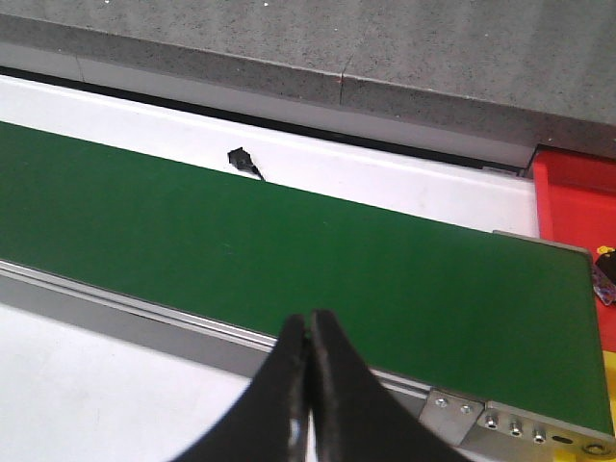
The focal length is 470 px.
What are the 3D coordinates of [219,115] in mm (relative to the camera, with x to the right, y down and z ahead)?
(-112, -136, 623)

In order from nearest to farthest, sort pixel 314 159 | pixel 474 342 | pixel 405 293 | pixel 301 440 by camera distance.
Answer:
pixel 301 440, pixel 474 342, pixel 405 293, pixel 314 159

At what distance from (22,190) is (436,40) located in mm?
479

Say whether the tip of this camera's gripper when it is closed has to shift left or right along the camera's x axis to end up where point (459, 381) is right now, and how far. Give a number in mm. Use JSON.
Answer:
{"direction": "right", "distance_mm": 95}

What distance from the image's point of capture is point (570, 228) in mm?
499

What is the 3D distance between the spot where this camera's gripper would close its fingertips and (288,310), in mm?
222

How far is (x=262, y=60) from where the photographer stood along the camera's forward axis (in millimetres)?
538

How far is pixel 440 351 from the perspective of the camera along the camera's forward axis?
317 millimetres

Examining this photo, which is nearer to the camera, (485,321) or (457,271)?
(485,321)

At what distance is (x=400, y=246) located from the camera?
0.38m

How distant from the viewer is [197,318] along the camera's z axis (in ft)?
1.09

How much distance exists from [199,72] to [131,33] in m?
0.09

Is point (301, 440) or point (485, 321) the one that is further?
point (485, 321)

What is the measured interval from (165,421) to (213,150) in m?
0.32

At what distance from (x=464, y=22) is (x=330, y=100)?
0.744ft

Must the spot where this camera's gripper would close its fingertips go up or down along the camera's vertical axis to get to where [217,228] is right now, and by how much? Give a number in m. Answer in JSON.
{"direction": "up", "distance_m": 0.025}

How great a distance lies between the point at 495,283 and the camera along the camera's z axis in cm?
35.9

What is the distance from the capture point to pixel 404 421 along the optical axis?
0.07 m

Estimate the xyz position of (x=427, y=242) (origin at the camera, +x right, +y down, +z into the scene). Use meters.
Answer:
(0.099, 0.018, 0.384)

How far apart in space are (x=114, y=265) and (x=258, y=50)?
0.31 metres

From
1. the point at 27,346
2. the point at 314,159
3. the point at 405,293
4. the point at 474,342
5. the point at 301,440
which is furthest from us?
the point at 314,159

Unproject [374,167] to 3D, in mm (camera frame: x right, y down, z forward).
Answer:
(82, -61, 561)

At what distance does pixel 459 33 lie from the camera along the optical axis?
1.968ft

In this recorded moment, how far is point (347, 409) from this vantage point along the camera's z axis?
0.07m

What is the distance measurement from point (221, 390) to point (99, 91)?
0.47 meters

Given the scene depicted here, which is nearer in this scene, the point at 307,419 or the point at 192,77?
the point at 307,419

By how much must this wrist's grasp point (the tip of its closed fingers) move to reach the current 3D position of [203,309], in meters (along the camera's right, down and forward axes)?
(-0.075, 0.031, 0.218)
